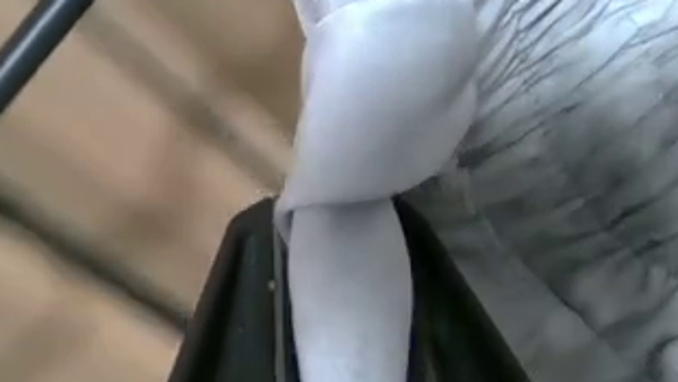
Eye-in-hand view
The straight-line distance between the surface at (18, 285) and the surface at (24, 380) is 110 millimetres.
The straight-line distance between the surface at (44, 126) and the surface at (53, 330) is 242 millimetres.
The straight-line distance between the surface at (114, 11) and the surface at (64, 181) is 187 millimetres.
